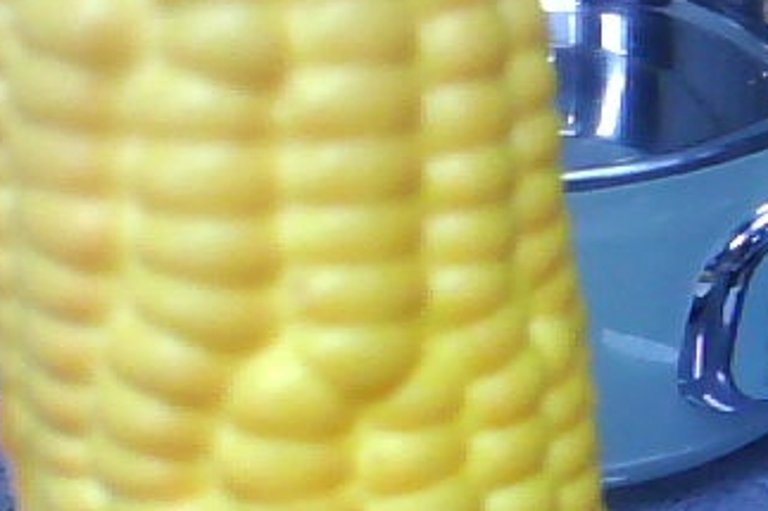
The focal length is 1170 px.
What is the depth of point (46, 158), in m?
0.073
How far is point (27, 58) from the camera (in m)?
0.071
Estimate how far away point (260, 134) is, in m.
0.070
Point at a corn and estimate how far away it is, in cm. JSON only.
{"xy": [253, 122], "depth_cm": 7.0}
